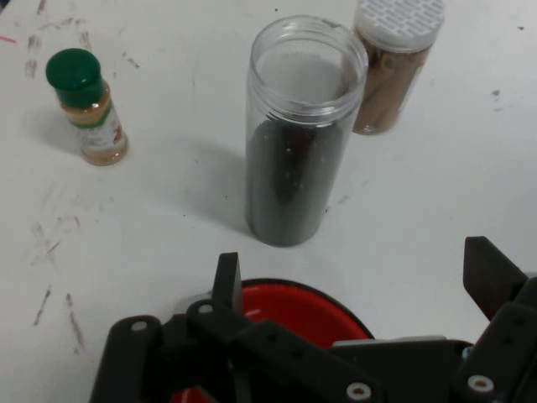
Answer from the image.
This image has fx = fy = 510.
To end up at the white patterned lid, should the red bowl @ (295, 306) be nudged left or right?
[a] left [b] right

b

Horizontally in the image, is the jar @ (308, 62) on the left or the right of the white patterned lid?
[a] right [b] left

b

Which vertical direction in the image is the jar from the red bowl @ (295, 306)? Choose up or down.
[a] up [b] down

a

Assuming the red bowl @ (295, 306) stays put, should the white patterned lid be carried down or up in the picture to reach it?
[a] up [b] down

b

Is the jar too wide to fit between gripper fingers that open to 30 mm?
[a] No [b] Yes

b

